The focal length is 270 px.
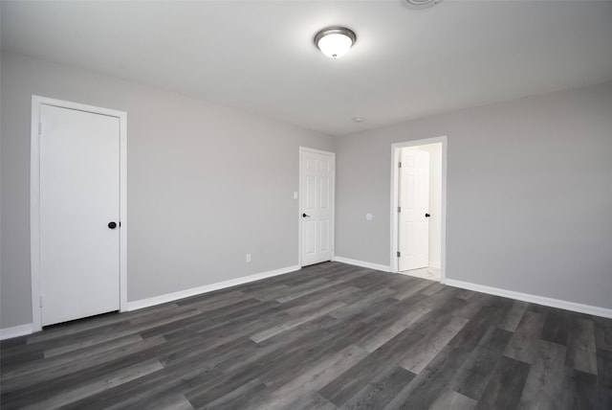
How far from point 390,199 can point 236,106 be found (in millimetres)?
2939

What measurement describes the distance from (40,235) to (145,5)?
2313 millimetres

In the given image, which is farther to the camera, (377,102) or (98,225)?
(377,102)

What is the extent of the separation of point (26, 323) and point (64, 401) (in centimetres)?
138

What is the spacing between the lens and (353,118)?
436cm

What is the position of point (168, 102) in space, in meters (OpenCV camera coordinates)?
(-1.70, -1.26, 3.31)

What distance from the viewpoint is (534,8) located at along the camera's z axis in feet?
6.06

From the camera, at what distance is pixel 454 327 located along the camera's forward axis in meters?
2.71

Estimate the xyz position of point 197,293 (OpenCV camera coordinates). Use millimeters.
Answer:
(-1450, 1182, 3578)

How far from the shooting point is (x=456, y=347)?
2.33m

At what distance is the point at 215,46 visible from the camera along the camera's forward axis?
2355mm

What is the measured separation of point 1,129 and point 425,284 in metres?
5.18

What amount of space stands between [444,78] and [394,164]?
6.22 ft

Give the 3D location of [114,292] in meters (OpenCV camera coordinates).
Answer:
(-2.13, 0.97, 2.98)

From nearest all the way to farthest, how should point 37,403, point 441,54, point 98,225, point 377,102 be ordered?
point 37,403 < point 441,54 < point 98,225 < point 377,102

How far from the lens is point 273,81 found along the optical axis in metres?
3.04

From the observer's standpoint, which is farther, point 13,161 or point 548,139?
point 548,139

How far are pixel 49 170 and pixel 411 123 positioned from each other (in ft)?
15.6

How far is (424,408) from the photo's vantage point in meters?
1.65

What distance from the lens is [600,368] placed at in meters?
2.05

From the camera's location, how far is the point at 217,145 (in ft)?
12.3

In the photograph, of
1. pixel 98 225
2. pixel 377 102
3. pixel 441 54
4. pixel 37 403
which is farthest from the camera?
pixel 377 102

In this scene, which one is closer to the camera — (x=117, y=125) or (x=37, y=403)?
(x=37, y=403)
